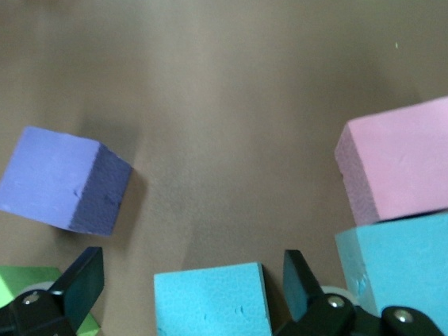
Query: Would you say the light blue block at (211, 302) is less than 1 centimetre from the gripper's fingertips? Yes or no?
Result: No.
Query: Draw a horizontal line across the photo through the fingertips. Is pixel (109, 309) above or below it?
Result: Below.
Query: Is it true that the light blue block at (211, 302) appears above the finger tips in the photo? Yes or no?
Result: No.
